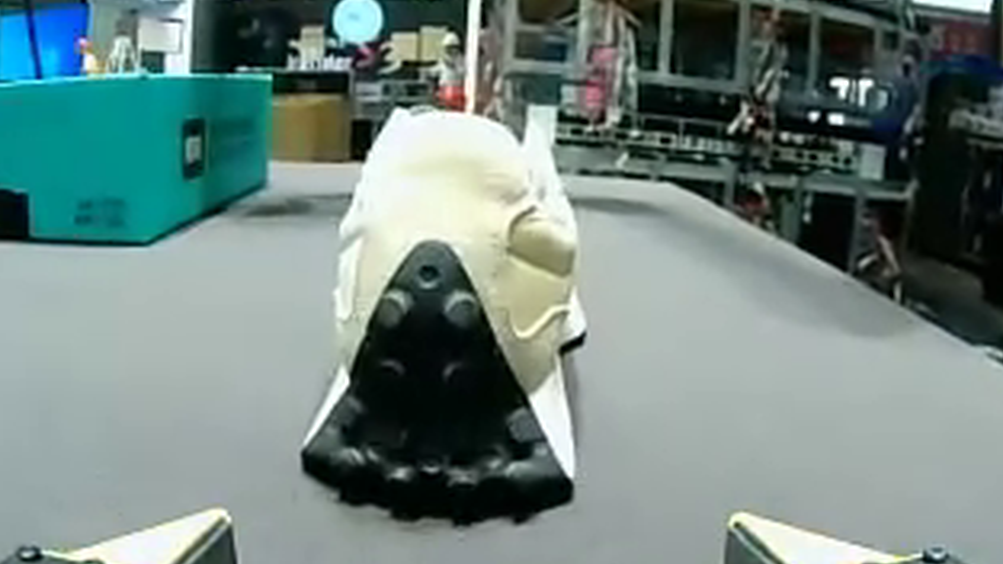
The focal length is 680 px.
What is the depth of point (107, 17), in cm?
462.0
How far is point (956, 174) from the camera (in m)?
3.645
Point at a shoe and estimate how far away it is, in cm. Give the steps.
Position in the image: (447, 411)
Opposite edges: (430, 513), (497, 127)
Apparent size = sqrt((497 - 430)^2 + (513 - 127)^2) = 392 px
Physical size: about 12.1 cm
Depth = focal length * physical size / apparent size = 680 * 12.1 / 392 = 21.0 cm
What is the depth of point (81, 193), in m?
0.480
